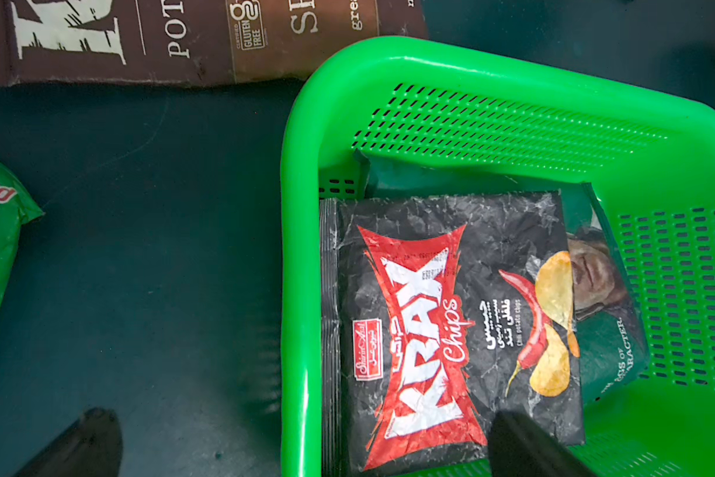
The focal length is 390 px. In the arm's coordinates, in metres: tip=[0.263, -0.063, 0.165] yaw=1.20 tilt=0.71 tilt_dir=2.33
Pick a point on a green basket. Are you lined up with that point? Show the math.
Green basket: pixel (694, 435)
Spot straight below the gripper: (215, 343)
Offset right in the picture ≈ 0.348 m
Offset up in the picture ≈ -0.072 m
Picture right, in the arm's axes = (cos(yaw), sin(yaw)) = (cos(1.20), sin(1.20)) = (0.362, 0.932)
Picture up, in the arm's axes = (-sin(yaw), cos(yaw)) = (-0.932, 0.362)
Move = offset right × picture right + offset up × picture up = 0.348 × (0.362, 0.932) + (-0.072) × (-0.932, 0.362) = (0.193, 0.298) m
Target = tip + move = (0.263, -0.063) + (0.193, 0.298) = (0.456, 0.235) m
Length of the move = √(0.193² + 0.298²) = 0.355 m
Lined up (within 0.02 m)? 0.355 ≥ 0.02, so no
